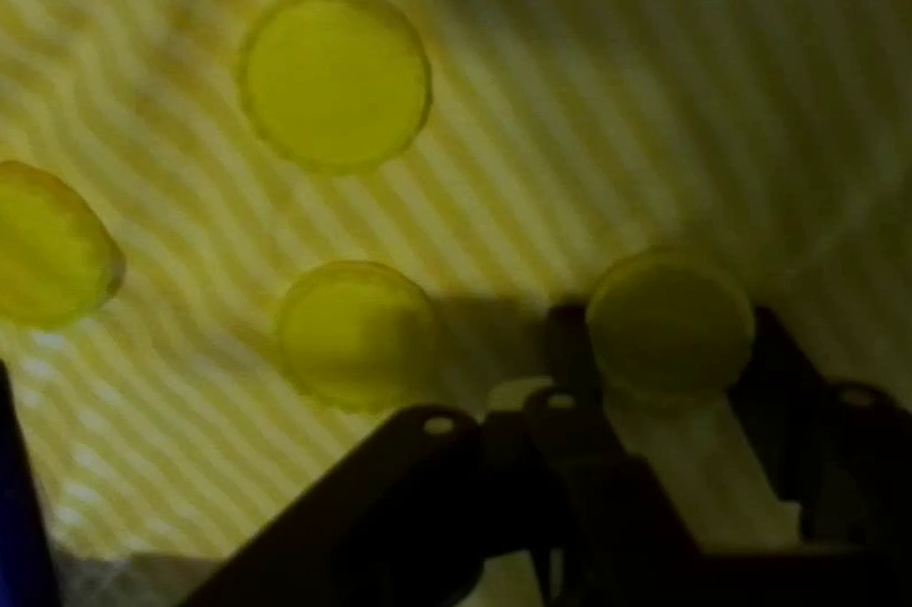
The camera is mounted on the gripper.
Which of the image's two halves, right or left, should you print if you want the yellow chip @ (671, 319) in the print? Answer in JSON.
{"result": "right"}

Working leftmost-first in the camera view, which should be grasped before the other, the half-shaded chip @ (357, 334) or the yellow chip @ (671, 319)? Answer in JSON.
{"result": "the half-shaded chip"}

